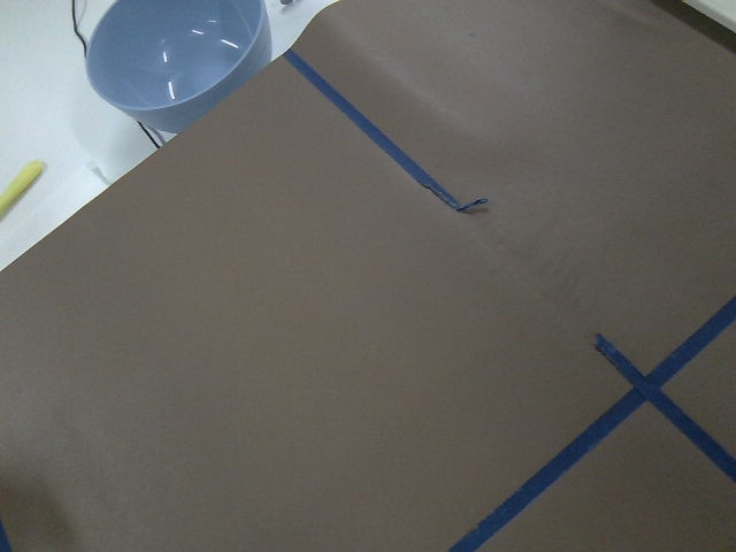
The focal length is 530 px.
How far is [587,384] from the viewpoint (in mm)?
331

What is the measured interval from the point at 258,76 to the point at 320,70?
0.059 metres

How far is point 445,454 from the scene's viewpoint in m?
0.334

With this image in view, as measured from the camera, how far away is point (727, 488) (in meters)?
0.295

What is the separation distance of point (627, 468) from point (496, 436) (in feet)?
0.247

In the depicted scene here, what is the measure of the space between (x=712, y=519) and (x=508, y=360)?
5.41 inches

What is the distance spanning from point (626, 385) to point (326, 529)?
0.205 meters

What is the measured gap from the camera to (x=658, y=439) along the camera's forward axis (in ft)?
1.021

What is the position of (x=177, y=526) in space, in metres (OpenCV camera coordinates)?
(-0.127, 0.164, 0.354)

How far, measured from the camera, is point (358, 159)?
42.9cm

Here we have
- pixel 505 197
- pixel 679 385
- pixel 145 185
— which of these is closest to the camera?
pixel 679 385

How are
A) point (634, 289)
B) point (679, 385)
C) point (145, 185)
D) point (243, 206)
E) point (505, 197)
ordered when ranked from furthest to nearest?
point (145, 185)
point (243, 206)
point (505, 197)
point (634, 289)
point (679, 385)

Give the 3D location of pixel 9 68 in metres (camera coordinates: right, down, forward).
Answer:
(-0.487, -0.286, 0.721)

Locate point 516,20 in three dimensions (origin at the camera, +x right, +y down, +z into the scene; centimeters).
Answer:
(12.4, -21.6, 44.5)

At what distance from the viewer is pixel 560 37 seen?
1.409 feet

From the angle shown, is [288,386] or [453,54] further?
[453,54]

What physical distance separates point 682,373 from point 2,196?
27.91 inches

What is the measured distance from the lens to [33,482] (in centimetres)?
38.8

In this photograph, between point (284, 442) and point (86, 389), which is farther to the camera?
point (86, 389)

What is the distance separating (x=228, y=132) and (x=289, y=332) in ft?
0.644

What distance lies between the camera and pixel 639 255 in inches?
13.88

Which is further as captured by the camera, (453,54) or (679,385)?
(453,54)

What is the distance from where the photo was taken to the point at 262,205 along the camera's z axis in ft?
1.419
